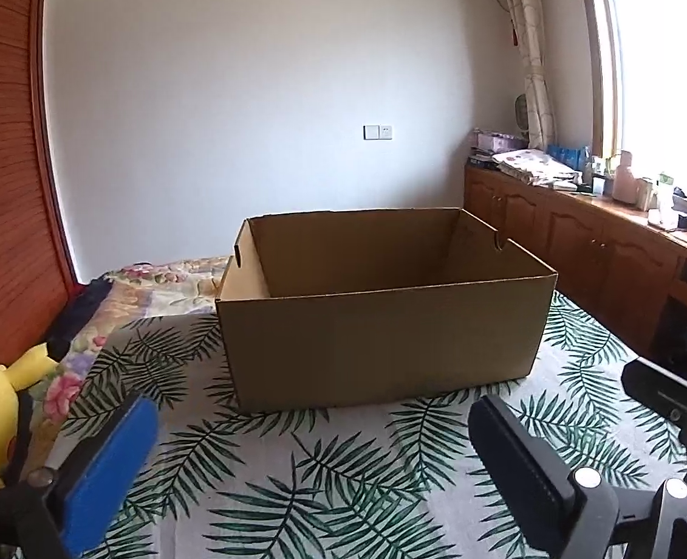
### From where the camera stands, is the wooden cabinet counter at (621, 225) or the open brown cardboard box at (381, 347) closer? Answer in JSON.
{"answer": "open brown cardboard box"}

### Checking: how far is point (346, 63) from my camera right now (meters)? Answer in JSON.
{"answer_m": 1.82}

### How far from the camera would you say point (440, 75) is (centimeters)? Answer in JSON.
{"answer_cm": 195}

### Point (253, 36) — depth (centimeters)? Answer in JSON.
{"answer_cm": 165}

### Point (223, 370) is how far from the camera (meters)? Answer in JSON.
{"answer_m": 0.38}

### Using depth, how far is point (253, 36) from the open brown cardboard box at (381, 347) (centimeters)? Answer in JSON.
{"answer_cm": 197}

